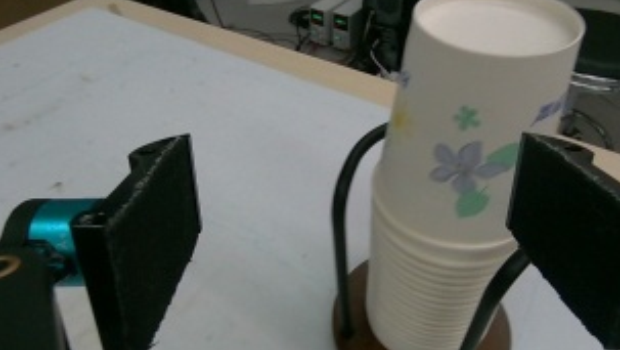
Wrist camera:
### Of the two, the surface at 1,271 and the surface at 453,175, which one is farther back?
The surface at 453,175

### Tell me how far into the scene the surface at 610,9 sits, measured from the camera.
81 inches

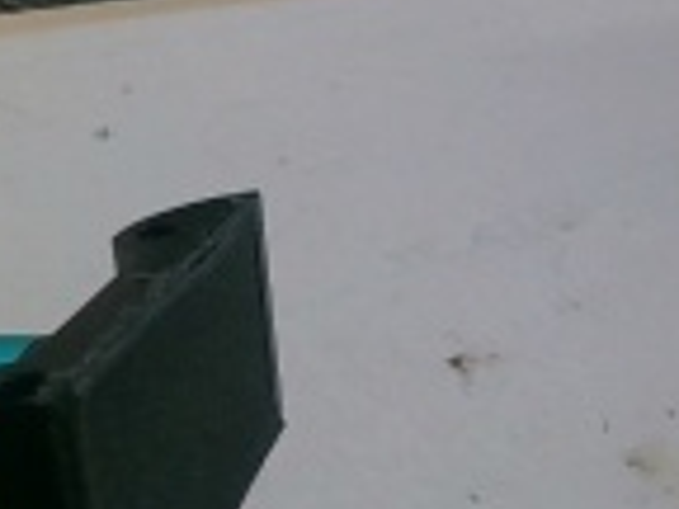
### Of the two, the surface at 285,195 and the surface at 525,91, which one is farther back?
The surface at 525,91

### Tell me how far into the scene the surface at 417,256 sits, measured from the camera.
11 inches

